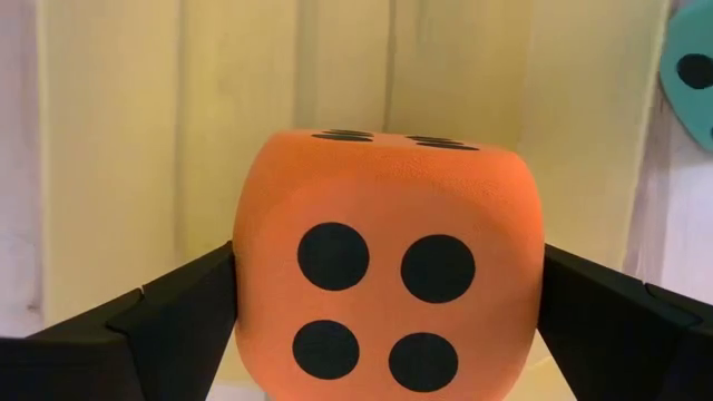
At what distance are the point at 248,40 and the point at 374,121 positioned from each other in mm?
71

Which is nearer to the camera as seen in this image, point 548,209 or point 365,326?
point 365,326

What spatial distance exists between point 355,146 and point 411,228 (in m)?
0.023

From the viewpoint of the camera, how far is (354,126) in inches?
6.96

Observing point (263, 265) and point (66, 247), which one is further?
point (66, 247)

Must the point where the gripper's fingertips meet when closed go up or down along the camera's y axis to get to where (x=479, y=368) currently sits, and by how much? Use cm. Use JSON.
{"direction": "down", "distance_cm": 2.3}

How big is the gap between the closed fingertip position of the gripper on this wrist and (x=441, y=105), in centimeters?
9.7

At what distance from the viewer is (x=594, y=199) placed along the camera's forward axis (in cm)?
17.9

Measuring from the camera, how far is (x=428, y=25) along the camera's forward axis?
17.0 centimetres

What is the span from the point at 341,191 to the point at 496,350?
5.4 cm

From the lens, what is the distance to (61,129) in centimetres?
18.0

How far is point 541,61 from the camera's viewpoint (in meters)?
0.170

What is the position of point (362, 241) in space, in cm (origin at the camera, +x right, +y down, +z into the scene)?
(0.3, 0.9, 8.4)

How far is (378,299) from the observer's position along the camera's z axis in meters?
0.087

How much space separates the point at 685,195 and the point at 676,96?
0.050 meters

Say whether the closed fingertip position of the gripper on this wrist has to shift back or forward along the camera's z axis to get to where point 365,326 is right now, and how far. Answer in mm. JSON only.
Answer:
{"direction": "back", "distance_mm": 21}

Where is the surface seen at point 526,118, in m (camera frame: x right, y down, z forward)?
(0.084, -0.039, 0.174)

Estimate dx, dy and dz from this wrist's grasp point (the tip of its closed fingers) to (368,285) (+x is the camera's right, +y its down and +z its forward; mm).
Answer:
(-7, 2, -23)

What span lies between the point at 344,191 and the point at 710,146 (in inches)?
7.34

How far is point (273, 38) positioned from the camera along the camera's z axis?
17.2cm

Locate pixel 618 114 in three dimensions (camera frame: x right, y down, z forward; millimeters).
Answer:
(129, -42, 173)

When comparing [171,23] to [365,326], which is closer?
[365,326]

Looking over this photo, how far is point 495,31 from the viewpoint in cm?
16.9

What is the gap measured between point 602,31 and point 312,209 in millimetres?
172

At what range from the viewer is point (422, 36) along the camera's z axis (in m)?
0.170
